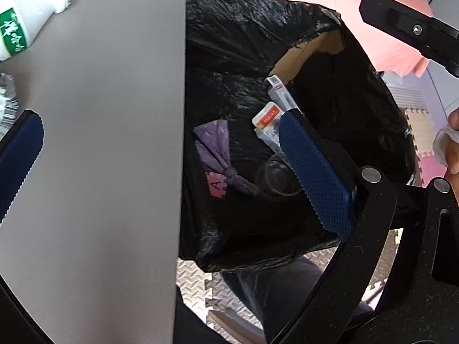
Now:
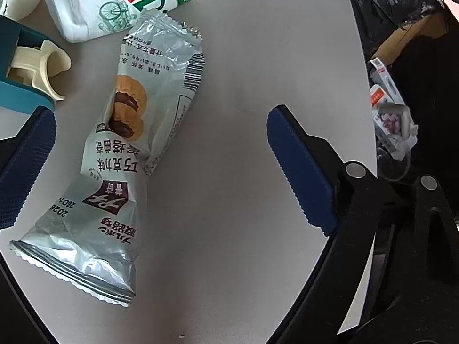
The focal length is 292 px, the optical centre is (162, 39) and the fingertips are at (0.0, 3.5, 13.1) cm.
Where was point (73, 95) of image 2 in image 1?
out of view
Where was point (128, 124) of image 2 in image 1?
out of view
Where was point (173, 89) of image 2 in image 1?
out of view
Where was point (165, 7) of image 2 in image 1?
out of view
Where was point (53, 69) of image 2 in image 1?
out of view
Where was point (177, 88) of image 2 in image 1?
out of view
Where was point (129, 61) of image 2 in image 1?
out of view
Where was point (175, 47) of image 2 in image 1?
out of view
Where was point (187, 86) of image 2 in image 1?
[2, 124]
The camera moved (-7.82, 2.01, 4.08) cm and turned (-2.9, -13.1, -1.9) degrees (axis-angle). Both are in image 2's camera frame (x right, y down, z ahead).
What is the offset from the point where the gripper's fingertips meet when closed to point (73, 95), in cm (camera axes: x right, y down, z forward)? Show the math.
In image 1: out of view, so can't triangulate
Depth by eye ≈ 15.2 cm
Right of the camera ≈ -4.9 cm
Down from the camera ≈ 3.1 cm
From the fingertips = (right, down, depth) - fingertips = (-4.9, 3.1, 15.2) - (0.0, 3.5, 13.1) = (-4.9, -0.4, 2.1) cm
Between the fingers? no
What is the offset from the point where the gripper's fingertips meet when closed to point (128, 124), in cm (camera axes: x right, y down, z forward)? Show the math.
In image 1: out of view, so can't triangulate
Depth by eye ≈ 13.0 cm
Right of the camera = (x - centre x) × depth / focal length = (128 - 162) × 13.0 / 292 = -1.5 cm
Down from the camera = (y - centre y) × depth / focal length = (124 - 39) × 13.0 / 292 = 3.8 cm
From the fingertips = (right, down, depth) - fingertips = (-1.5, 3.8, 13.0) - (0.0, 3.5, 13.1) = (-1.5, 0.3, -0.1) cm
Between the fingers? yes
